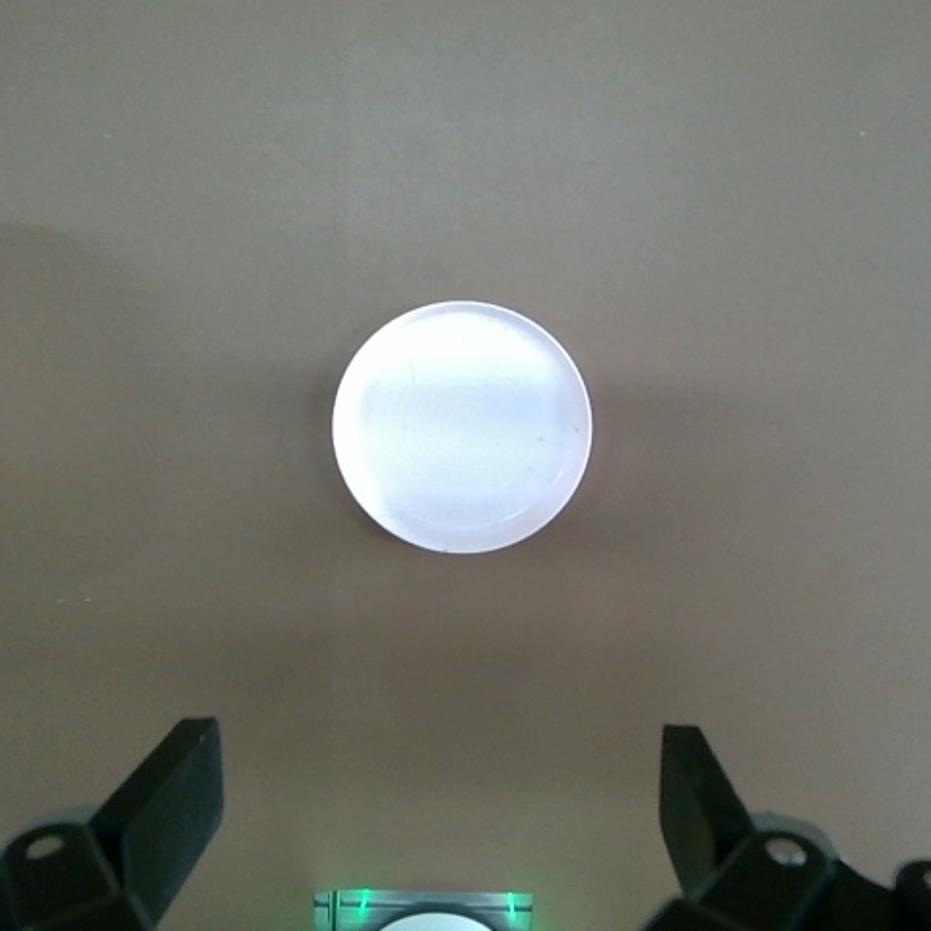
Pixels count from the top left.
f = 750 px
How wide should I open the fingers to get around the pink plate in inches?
7.3 in
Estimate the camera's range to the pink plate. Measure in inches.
21.7 in
